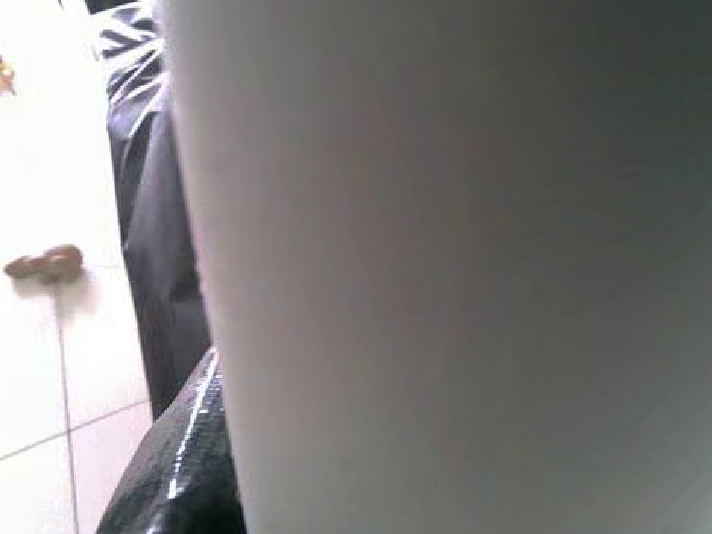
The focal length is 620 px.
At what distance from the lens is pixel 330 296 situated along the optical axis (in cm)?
5.2

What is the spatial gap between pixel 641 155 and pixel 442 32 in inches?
0.64

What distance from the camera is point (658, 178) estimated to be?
0.139ft

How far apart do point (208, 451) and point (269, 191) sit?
0.097ft

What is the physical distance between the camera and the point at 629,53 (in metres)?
0.039

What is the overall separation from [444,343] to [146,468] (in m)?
0.034

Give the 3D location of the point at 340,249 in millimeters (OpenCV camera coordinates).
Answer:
(-1, -1, 49)

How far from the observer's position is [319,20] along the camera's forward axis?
4.2 cm

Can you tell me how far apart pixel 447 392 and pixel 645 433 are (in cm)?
1.8

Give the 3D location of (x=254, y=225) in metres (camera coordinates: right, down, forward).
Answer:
(-0.008, -0.004, 0.051)

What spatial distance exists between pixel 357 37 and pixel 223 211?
0.064 feet

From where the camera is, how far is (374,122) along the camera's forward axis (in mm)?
44

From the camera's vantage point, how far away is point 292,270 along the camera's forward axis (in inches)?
2.03

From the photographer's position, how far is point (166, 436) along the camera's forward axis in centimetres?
6.5

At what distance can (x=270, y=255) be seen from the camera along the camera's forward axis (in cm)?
5.2

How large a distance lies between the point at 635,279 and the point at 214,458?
4.3 cm

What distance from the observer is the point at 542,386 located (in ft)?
0.169

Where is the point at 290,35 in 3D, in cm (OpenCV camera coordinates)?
(-0.5, -1.6, 4.3)
